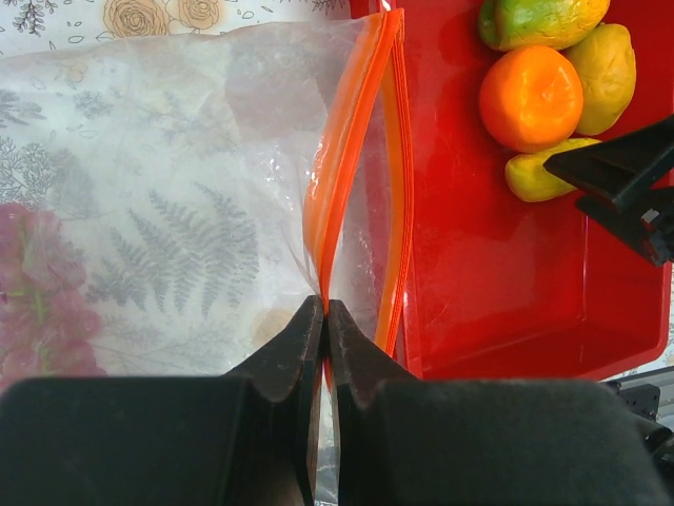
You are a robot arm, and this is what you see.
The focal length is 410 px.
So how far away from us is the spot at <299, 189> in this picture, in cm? 32.1 centimetres
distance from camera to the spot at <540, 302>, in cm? 42.7 centimetres
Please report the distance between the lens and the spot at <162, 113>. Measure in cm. 27.9 centimetres
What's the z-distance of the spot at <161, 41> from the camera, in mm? 273 millimetres
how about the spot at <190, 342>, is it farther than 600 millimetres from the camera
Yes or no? no
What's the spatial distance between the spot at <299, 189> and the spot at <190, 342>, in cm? 14.2 centimetres
